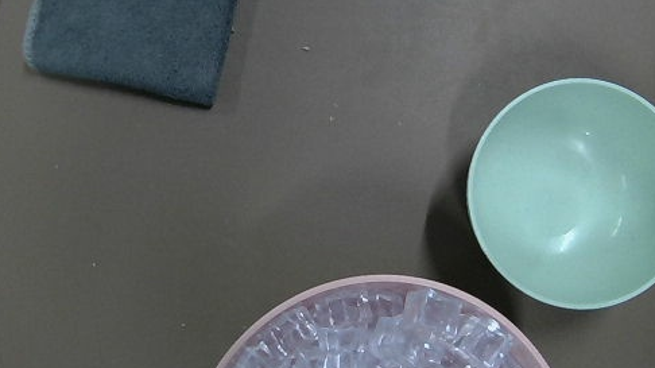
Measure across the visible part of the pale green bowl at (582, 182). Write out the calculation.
Actual size ≈ 13.5 cm
Edge pixels: (580, 78), (580, 309)
Size in pixels = 309 - 78 = 231 px
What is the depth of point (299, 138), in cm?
41.2
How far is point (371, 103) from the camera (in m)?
0.415
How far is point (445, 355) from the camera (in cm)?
33.2
